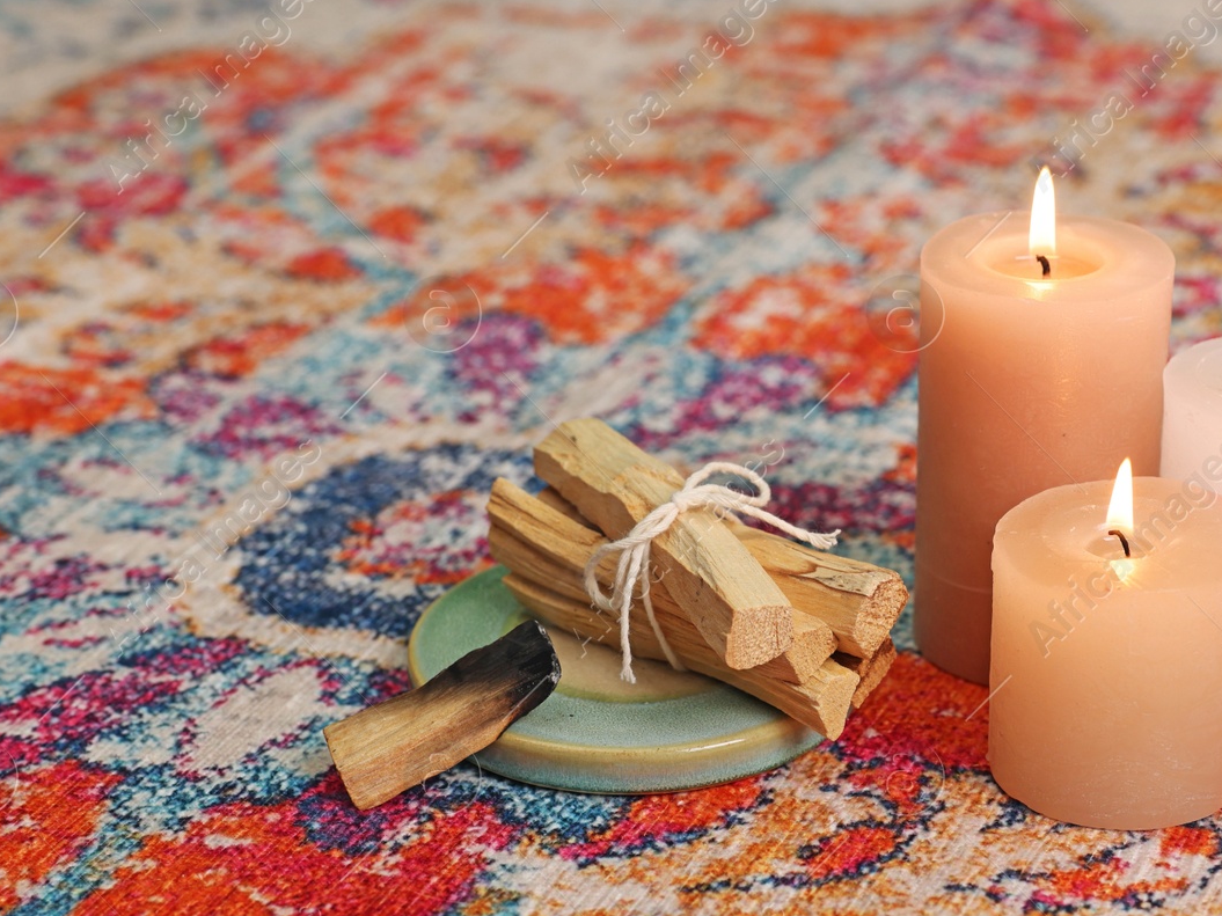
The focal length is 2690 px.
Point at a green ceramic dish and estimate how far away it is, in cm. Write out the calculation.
Position in the image: (608, 709)
Edges: (411, 638), (772, 768)
Size in pixels = sqrt((772 - 411)^2 + (768 - 638)^2) = 384 px
Actual size ≈ 8.9 cm
Depth = focal length * actual size / size in pixels = 2690 * 8.9 / 384 = 62.3 cm
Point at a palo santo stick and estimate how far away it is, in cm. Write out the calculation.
Position in the image: (813, 580)
Edges: (543, 492), (899, 617)
Size in pixels = sqrt((899 - 543)^2 + (617 - 492)^2) = 377 px
Actual size ≈ 8.7 cm
Depth = focal length * actual size / size in pixels = 2690 * 8.7 / 377 = 62.1 cm
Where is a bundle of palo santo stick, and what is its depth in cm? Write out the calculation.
Position in the image: (695, 580)
Edges: (495, 484), (884, 669)
Size in pixels = sqrt((884 - 495)^2 + (669 - 484)^2) = 431 px
Actual size ≈ 10.0 cm
Depth = focal length * actual size / size in pixels = 2690 * 10.0 / 431 = 62.4 cm
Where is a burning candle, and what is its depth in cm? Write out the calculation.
Position in the image: (1025, 388)
Edges: (933, 659), (1084, 218)
Size in pixels = sqrt((1084 - 933)^2 + (659 - 218)^2) = 466 px
Actual size ≈ 11.1 cm
Depth = focal length * actual size / size in pixels = 2690 * 11.1 / 466 = 64.1 cm
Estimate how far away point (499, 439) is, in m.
0.82
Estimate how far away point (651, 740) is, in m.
0.62
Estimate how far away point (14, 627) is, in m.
0.71
